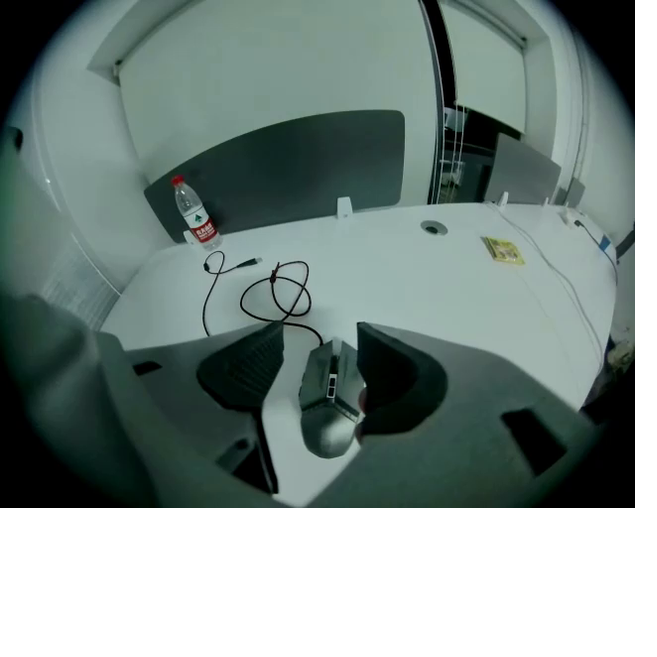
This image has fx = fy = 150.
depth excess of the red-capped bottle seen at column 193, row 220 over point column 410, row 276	9.7 cm.
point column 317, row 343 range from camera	17.2 cm.
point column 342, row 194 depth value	35.8 cm.
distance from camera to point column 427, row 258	24.3 cm.
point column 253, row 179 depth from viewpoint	32.7 cm.
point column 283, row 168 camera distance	31.3 cm.
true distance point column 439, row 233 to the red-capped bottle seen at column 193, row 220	60.1 cm.
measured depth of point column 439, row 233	28.5 cm.
